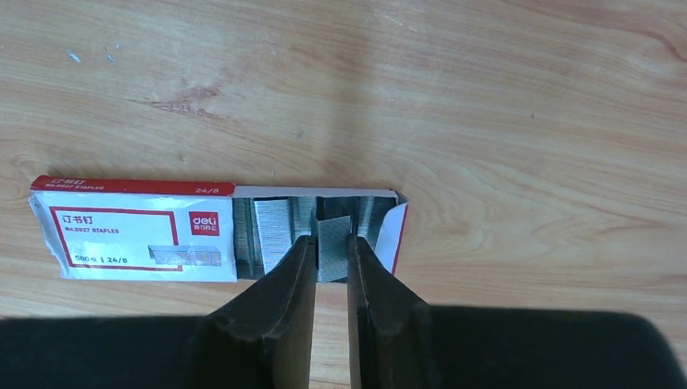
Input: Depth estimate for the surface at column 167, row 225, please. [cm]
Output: 13.8 cm
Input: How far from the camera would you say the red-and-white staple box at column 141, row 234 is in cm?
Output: 13.8 cm
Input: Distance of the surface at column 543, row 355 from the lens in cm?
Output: 3.2 cm
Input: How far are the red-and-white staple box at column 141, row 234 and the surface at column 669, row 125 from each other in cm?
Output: 19.2 cm
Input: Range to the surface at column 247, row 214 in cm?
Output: 13.9 cm
